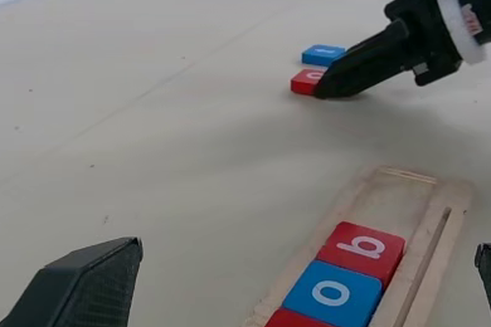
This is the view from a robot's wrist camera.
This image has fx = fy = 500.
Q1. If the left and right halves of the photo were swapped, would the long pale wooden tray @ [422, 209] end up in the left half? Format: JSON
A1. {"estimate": "yes"}

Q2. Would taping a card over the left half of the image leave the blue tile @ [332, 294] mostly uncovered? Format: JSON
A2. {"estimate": "yes"}

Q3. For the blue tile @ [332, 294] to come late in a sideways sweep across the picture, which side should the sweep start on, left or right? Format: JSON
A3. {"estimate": "left"}

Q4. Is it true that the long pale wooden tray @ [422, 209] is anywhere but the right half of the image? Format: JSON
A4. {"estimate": "no"}

